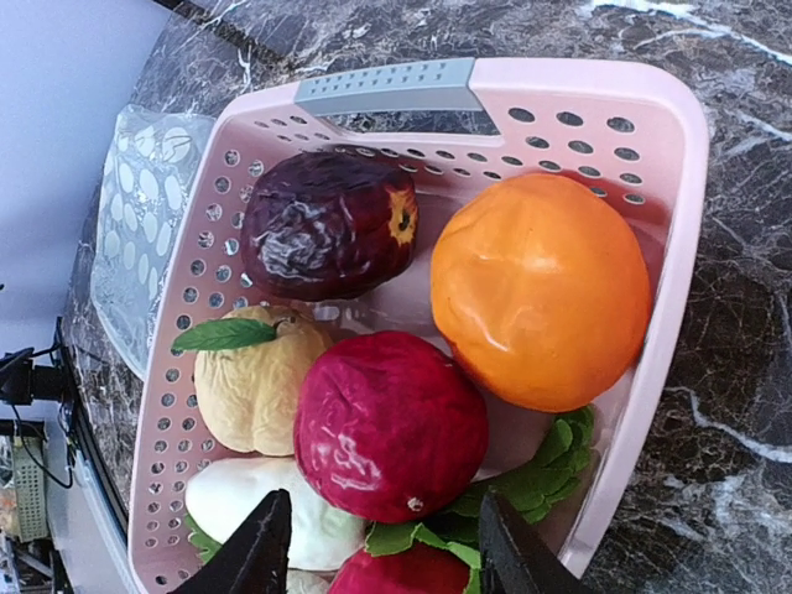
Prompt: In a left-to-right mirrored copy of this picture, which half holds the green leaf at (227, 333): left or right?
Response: right

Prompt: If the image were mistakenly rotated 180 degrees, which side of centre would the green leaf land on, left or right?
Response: right

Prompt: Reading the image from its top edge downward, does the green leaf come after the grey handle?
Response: yes

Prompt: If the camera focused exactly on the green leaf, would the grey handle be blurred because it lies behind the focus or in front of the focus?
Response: in front of the focus

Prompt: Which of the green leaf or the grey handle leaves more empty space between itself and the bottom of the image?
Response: the grey handle

